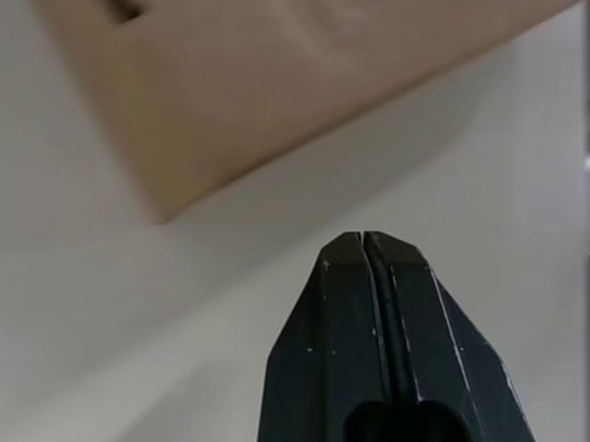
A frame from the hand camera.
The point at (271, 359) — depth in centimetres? ~6.6 centimetres
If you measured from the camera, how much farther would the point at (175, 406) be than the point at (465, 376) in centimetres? ~6.3 centimetres
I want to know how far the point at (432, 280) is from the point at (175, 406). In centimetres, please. ~8.0 centimetres
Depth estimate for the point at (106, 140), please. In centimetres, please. ~12.2 centimetres
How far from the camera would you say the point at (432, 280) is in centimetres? ~7.4 centimetres
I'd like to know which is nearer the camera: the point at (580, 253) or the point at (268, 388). the point at (268, 388)
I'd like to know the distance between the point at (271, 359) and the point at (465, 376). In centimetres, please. ~2.5 centimetres
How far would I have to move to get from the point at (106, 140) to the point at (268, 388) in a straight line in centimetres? ~8.4 centimetres
